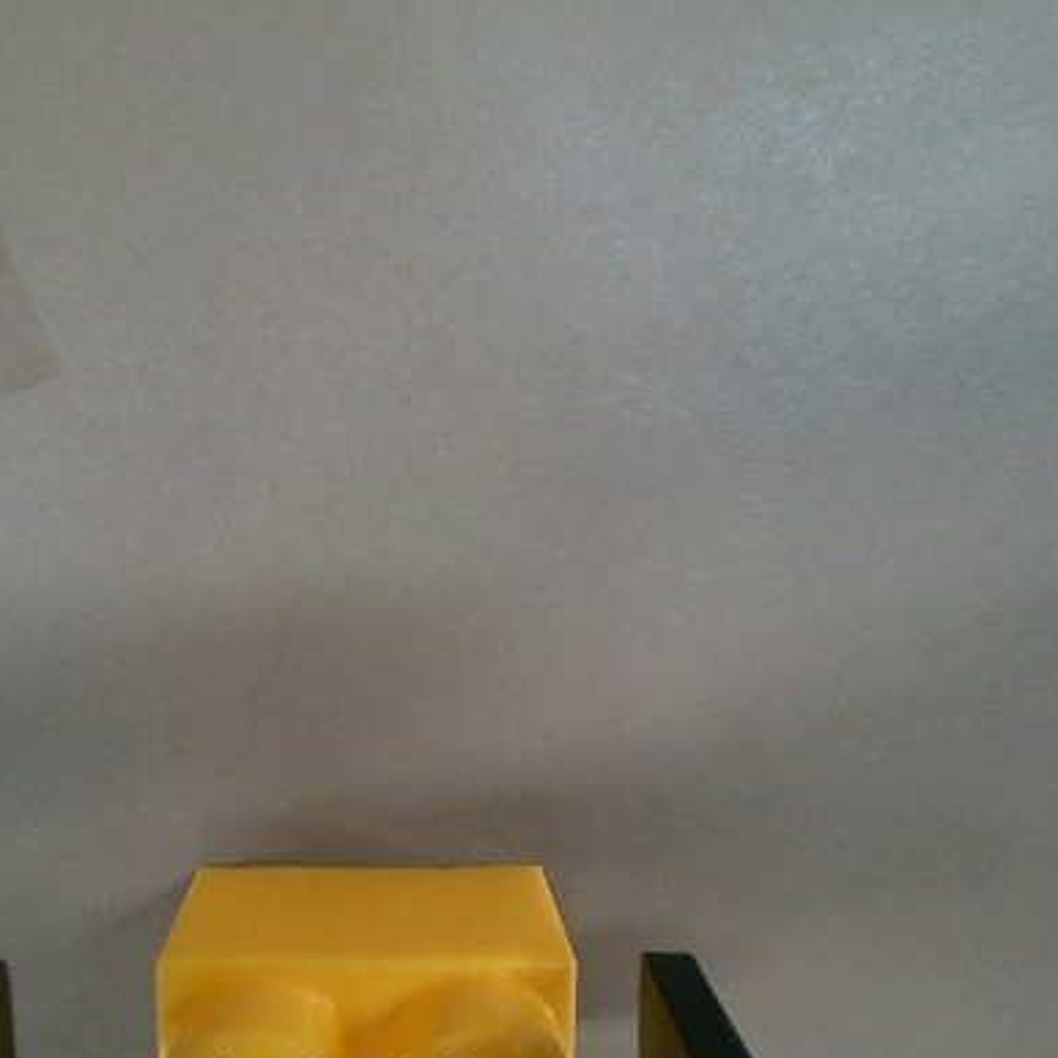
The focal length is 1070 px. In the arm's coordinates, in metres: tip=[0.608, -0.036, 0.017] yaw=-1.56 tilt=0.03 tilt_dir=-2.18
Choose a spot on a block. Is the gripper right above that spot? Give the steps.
Block: at (349, 1010)
Spot straight below the gripper: (331, 978)
Error right in the picture ≈ 0.003 m
Error up in the picture ≈ -0.001 m
Picture right, in the arm's axes = (cos(yaw), sin(yaw)) = (cos(-1.56), sin(-1.56)) = (0.011, -1.000)
Picture up, in the arm's axes = (-sin(yaw), cos(yaw)) = (1.000, 0.011)
Move = error right × picture right + error up × picture up = 0.003 × (0.011, -1.000) + (-0.001) × (1.000, 0.011) = (-0.001, -0.003) m
Goal = tip + move = (0.608, -0.036) + (-0.001, -0.003) = (0.607, -0.039) m
Distance to move = √((-0.001)² + (-0.003)²) = 0.003 m
Lined up (within 0.02 m)? 0.003 < 0.02, so yes
